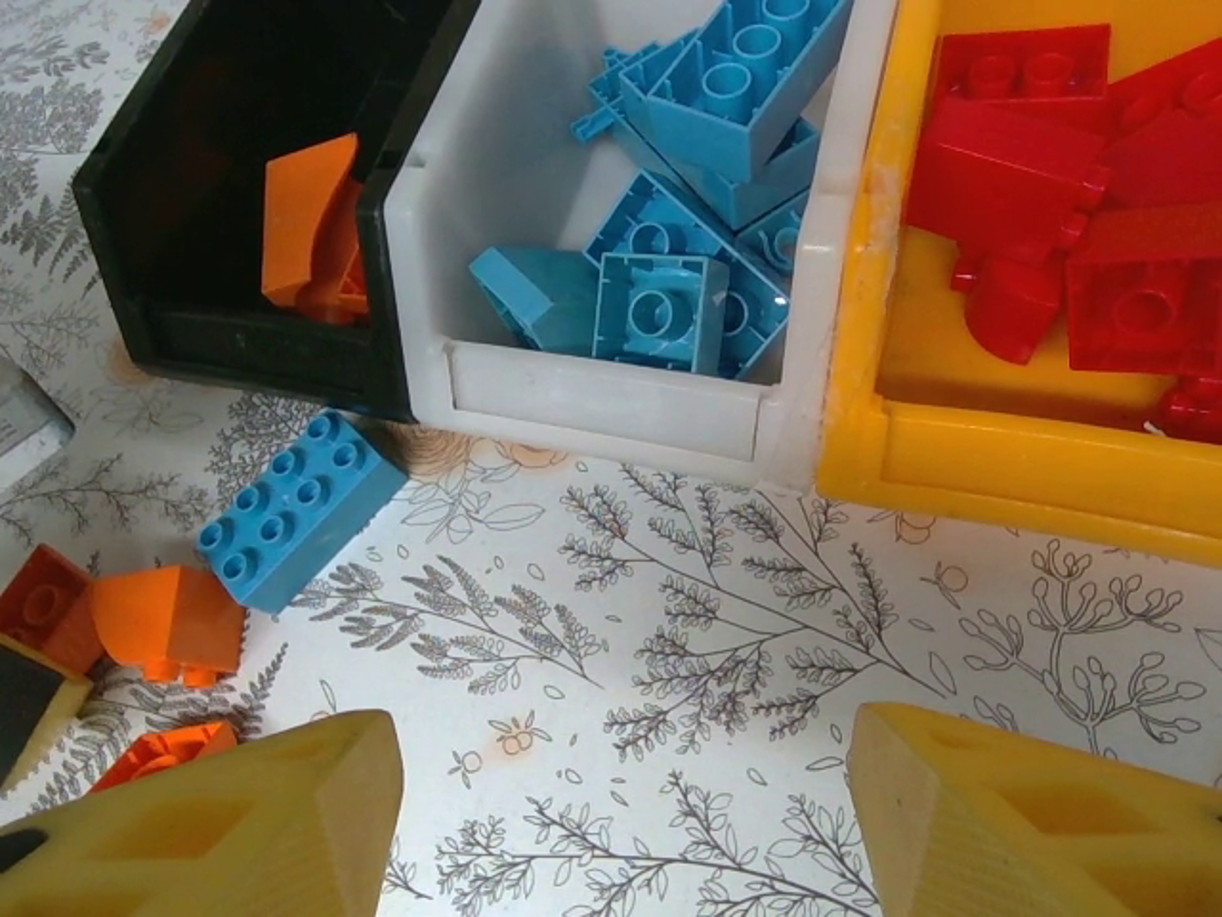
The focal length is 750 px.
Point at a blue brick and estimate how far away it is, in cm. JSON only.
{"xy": [287, 526], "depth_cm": 23.4}
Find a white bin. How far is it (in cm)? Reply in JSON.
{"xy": [499, 172], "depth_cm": 22.7}
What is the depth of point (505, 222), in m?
0.23
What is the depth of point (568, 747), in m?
0.21
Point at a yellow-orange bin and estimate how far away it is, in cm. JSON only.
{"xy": [940, 428], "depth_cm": 17.3}
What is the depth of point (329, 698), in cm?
23.2
